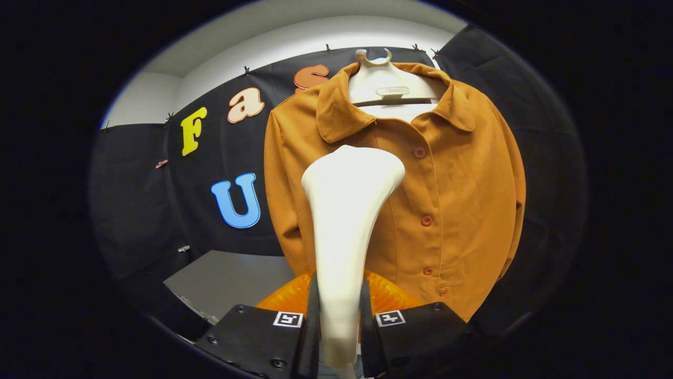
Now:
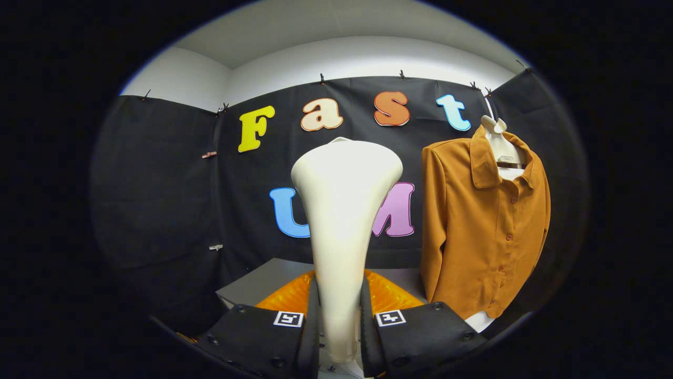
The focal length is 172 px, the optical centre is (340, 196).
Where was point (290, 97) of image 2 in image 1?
[220, 94]
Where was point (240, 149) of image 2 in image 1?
[183, 153]
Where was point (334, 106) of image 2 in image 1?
[256, 93]
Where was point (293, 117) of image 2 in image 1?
[221, 113]
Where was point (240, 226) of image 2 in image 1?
[197, 225]
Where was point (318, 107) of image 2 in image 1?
[242, 98]
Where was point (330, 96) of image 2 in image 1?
[253, 85]
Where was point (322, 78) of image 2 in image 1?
[246, 70]
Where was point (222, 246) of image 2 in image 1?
[189, 247]
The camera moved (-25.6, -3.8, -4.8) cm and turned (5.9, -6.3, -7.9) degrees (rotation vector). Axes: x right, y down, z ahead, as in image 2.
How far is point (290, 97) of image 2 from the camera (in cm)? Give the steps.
In image 1: (220, 94)
Lens distortion: too large to triangulate
Depth by eye ≈ 87.4 cm
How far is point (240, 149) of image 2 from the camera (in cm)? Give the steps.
In image 1: (183, 153)
Lens distortion: too large to triangulate
Depth by eye ≈ 95.1 cm
